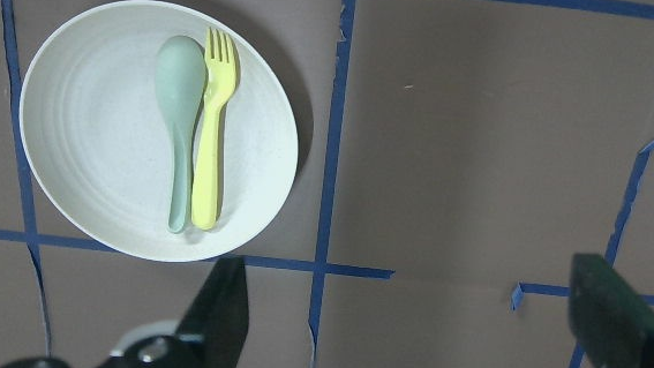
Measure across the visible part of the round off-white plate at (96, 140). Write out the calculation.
Real size ≈ 19.8 cm
Opposite edges: (57, 30), (259, 231)
Size in the image = √((259 − 57)² + (231 − 30)²) = 285 px
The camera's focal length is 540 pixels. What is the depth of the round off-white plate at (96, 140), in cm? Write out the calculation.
Distance = focal length × real size / size in the image = 540 × 19.8 / 285 = 37.5 cm
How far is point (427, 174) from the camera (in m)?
0.42
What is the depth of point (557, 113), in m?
0.41
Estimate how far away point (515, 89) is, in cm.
39.9
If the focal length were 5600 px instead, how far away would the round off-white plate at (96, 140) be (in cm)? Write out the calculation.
Distance = focal length × real size / size in the image = 5600 × 19.8 / 285 = 389.1 cm
